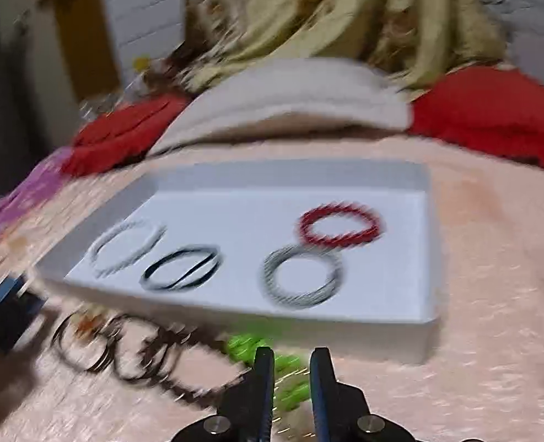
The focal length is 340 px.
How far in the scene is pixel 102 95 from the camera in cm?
106.7

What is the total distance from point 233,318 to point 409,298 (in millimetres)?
110

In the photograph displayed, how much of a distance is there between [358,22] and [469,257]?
0.846 m

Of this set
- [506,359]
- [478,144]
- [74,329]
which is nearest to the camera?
[506,359]

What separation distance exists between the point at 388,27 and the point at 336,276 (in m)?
0.915

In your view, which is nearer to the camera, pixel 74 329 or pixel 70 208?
pixel 74 329

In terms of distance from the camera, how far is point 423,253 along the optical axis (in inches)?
9.26

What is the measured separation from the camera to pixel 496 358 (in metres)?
0.144

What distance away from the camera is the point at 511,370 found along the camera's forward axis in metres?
0.135

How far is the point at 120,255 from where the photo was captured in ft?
1.026

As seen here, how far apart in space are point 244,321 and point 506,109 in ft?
1.498

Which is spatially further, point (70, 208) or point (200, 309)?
point (70, 208)

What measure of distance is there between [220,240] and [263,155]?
21.6 centimetres

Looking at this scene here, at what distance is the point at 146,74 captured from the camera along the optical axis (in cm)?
107.1

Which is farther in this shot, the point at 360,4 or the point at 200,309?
the point at 360,4

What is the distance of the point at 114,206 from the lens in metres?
0.377

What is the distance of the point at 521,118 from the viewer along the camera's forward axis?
36.3cm

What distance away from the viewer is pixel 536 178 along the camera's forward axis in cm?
31.7

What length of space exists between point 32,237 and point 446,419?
21.47 inches

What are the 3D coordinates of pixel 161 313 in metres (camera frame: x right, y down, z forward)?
(-0.074, 0.060, 0.210)

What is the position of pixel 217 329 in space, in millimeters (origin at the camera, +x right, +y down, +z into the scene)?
(-33, 64, 195)

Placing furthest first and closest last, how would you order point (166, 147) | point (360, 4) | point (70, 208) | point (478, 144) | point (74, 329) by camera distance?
point (360, 4) > point (166, 147) > point (70, 208) > point (478, 144) > point (74, 329)

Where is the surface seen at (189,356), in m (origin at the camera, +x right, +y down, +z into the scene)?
(-0.051, 0.081, 0.191)
